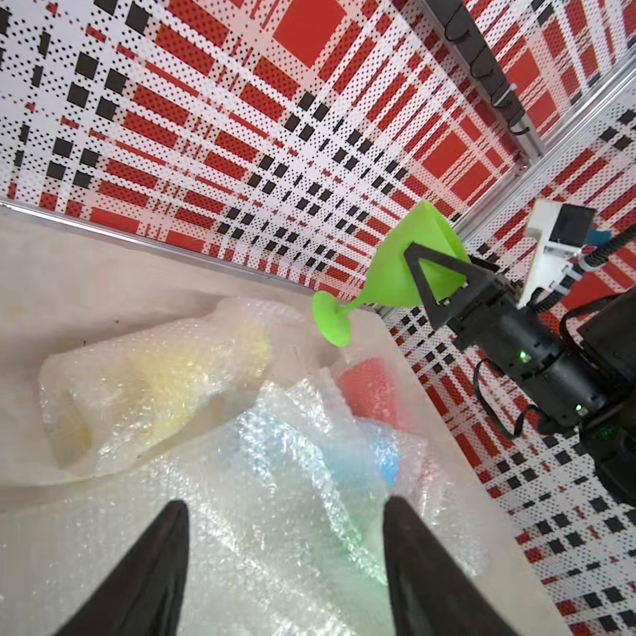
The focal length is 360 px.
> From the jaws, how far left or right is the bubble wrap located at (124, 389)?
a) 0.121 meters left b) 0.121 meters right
a
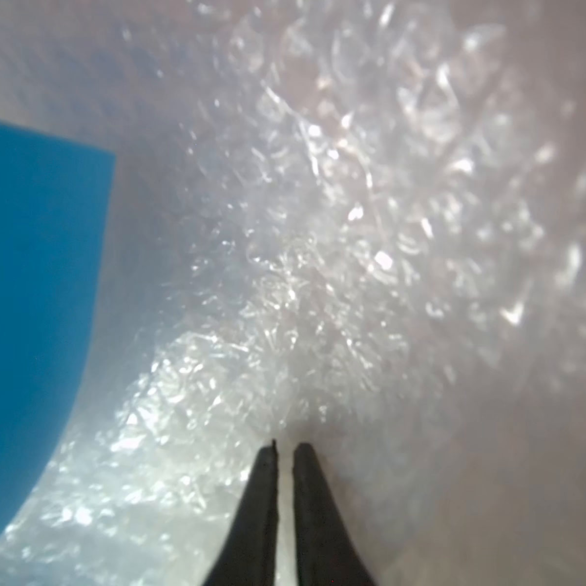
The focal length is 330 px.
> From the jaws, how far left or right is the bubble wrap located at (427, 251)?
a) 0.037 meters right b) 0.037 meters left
a
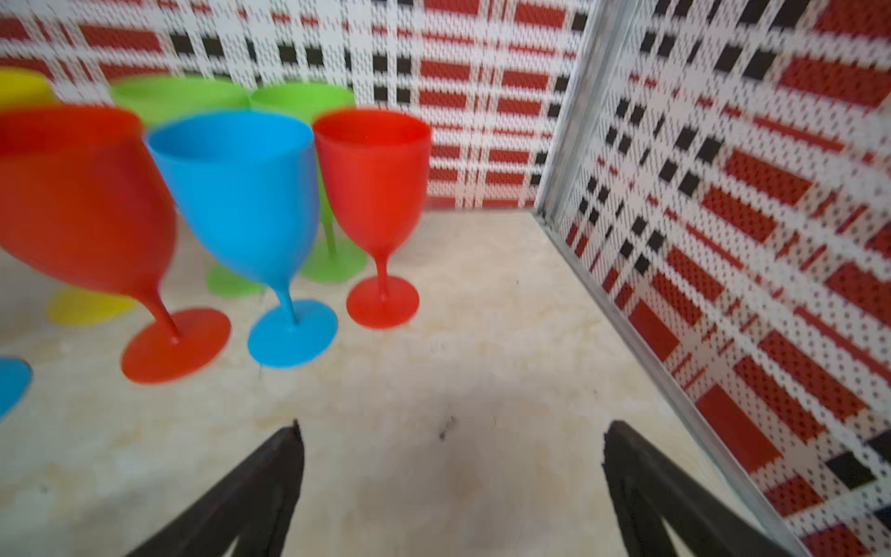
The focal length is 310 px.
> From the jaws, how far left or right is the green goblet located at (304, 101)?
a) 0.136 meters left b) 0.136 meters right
a
